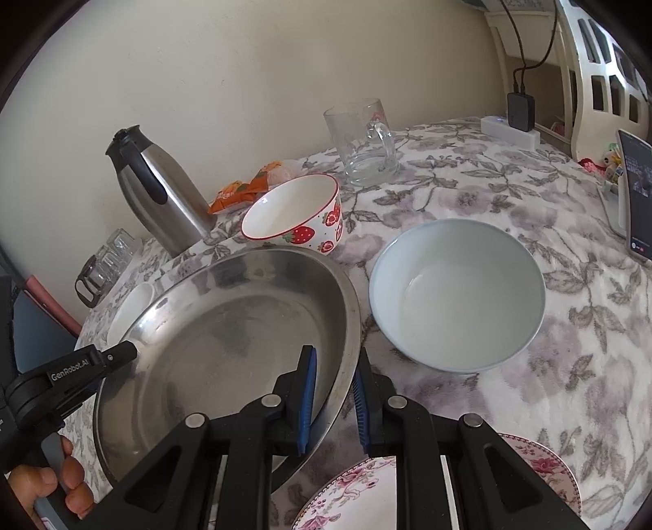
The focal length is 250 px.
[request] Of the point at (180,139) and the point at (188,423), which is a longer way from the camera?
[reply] point at (180,139)
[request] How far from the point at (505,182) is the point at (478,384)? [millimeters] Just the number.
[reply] 259
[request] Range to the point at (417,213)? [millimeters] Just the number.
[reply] 260
